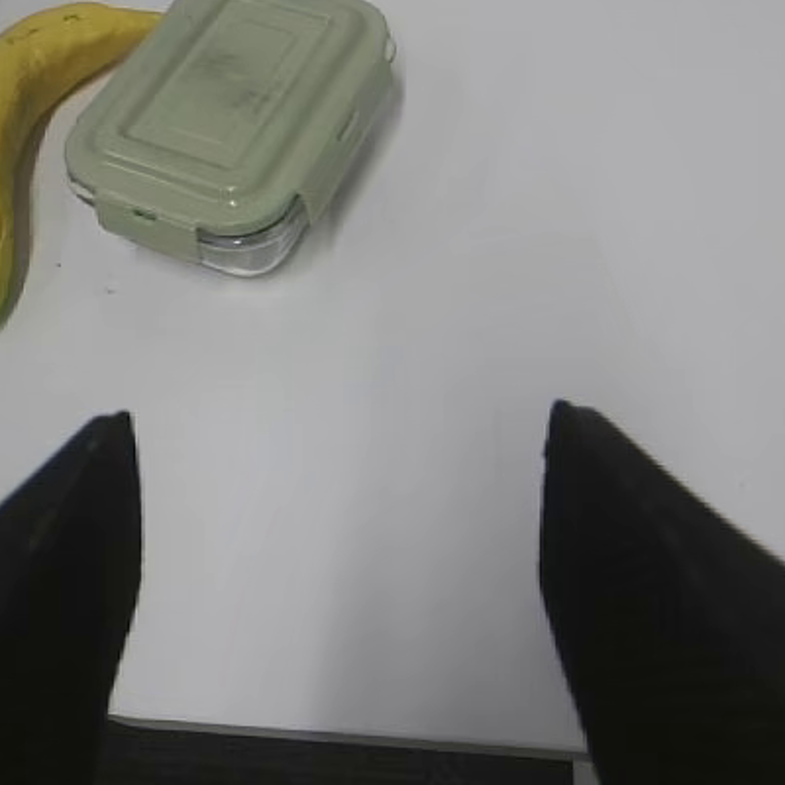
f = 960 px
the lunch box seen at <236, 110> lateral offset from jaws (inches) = 1.4 to the left
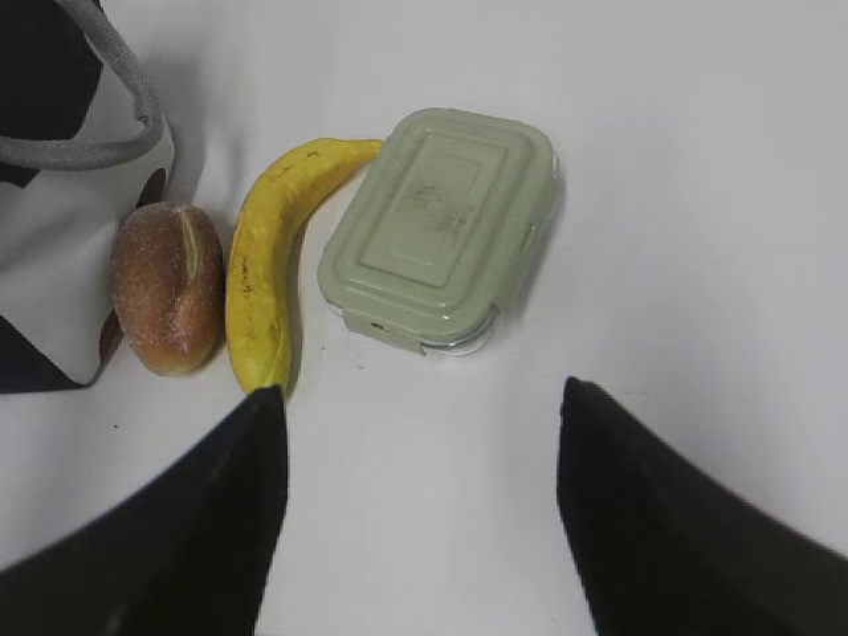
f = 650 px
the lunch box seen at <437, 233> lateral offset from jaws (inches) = 0.5 to the right
